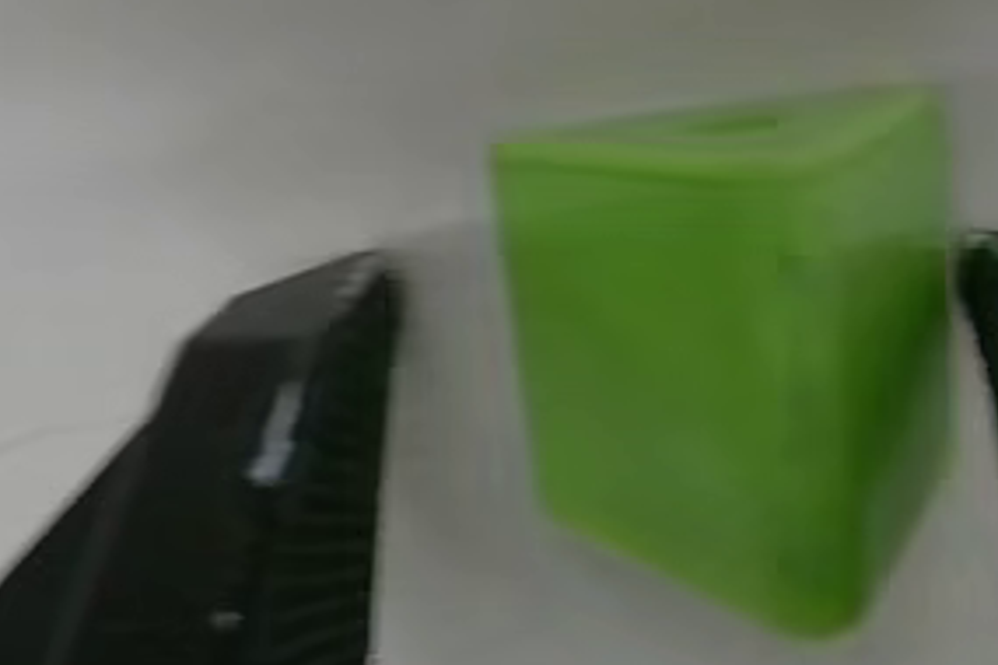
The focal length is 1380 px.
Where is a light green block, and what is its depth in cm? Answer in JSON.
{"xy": [730, 278], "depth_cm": 8.7}
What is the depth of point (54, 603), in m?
0.066
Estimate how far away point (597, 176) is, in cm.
9.4
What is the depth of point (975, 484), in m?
0.094
